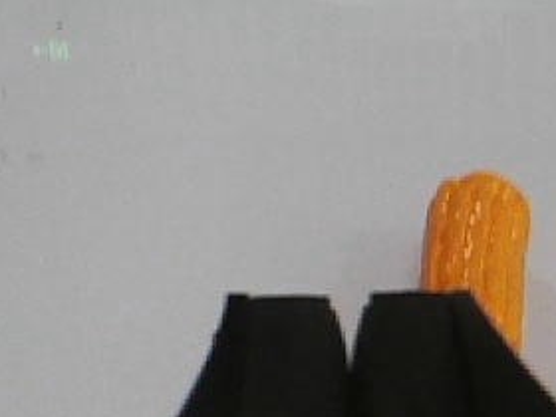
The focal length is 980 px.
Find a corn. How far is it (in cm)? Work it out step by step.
Pixel: (481, 213)
Edge pixels: (424, 254), (523, 261)
Size in the image = √((523 − 424)² + (261 − 254)²) = 99 px
True size ≈ 4.0 cm
Distance from the camera = focal length × true size ÷ size in the image = 980 × 4.0 ÷ 99 = 39.6 cm
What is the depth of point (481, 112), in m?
0.593
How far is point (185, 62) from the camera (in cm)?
68.7
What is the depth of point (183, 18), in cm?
76.6
